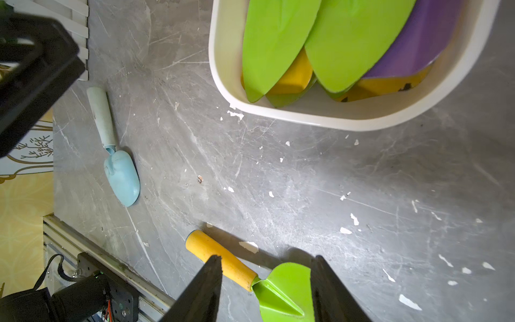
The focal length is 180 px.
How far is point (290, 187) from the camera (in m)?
0.194
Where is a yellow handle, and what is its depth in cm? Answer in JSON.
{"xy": [201, 244], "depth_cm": 22.0}
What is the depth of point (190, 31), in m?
0.240
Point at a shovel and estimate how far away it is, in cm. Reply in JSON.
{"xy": [118, 165], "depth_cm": 29.7}
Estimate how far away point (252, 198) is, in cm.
21.5
